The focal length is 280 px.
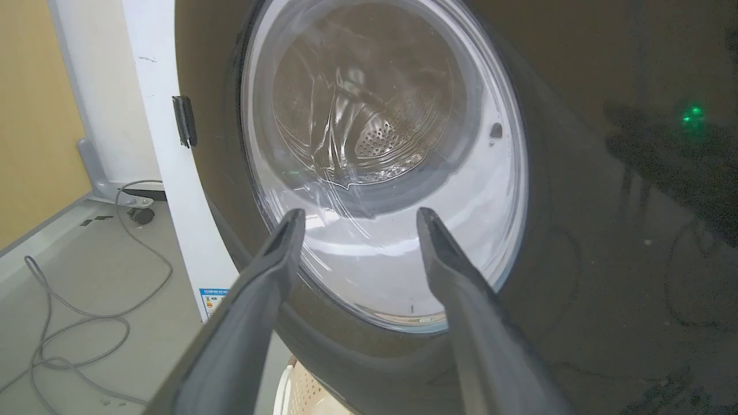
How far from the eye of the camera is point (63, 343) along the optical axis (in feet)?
1.793

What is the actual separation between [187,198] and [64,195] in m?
0.709

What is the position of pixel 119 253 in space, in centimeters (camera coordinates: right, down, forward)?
(-69.9, 15.3, 78.2)

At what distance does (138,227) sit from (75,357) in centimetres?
44.7

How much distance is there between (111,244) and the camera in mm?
807

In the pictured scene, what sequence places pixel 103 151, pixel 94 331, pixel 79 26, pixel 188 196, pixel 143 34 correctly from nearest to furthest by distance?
pixel 143 34, pixel 188 196, pixel 94 331, pixel 79 26, pixel 103 151

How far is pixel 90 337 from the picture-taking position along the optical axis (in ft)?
1.854

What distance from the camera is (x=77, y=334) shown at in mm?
569

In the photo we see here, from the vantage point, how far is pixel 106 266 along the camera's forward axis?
73.5 cm

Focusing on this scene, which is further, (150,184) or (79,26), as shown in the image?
(150,184)

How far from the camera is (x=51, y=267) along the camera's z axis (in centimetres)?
71.2

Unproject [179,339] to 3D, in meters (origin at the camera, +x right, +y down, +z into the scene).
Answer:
(-0.393, 0.297, 0.585)

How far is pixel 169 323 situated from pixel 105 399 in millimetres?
166

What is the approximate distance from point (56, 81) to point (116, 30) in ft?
0.713

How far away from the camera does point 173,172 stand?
40.7 centimetres

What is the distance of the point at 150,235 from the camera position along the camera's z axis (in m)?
0.856

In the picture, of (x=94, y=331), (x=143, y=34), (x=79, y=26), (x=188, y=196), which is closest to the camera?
(x=143, y=34)

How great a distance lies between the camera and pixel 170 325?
610 mm

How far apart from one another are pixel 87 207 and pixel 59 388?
634mm

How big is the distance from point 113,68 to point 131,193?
40.2cm

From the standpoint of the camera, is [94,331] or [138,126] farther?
[138,126]

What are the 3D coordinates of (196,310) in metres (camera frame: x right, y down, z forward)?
(-0.392, 0.258, 0.648)
